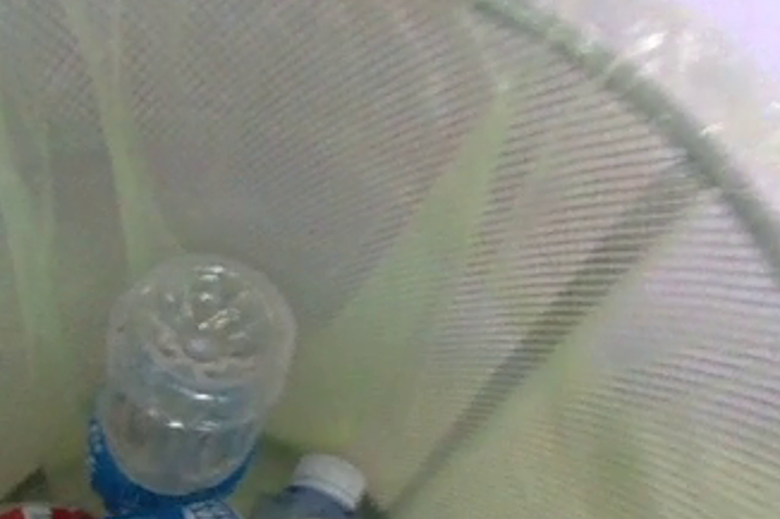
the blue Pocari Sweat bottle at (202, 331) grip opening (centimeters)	6
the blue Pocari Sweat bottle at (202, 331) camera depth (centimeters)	31
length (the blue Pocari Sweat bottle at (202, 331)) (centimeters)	9
